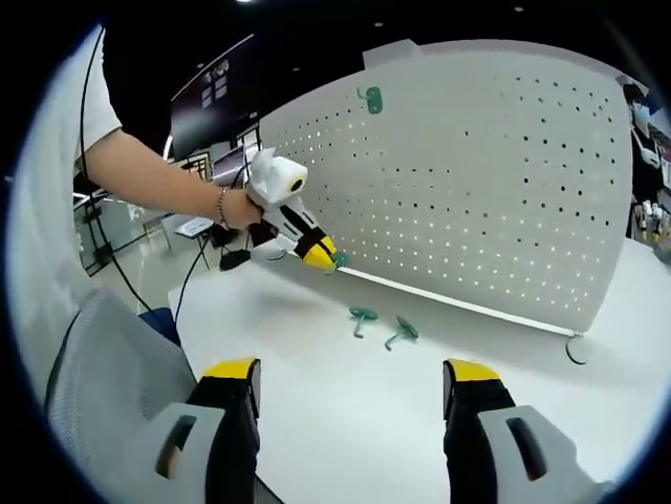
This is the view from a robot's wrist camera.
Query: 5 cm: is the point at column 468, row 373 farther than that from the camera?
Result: Yes.
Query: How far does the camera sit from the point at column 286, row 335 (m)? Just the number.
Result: 0.31
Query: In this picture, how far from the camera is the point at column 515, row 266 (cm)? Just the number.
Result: 24
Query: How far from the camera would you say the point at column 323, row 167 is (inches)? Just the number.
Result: 15
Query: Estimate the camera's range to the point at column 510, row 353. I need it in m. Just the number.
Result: 0.21
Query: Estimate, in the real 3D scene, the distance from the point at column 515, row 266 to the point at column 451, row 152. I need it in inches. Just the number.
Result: 7
